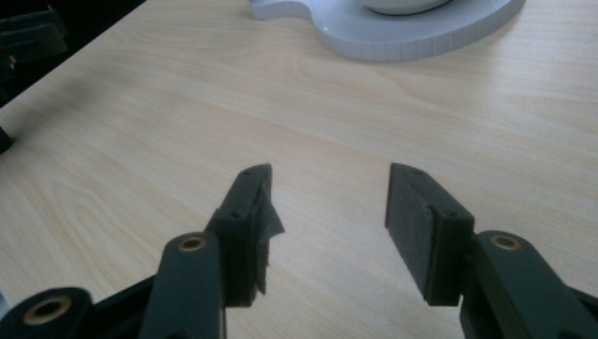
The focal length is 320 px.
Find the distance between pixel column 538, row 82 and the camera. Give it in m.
Approx. 0.182 meters

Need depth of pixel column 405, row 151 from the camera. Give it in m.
Approx. 0.181 meters

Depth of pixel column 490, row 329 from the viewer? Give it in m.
Approx. 0.063 meters

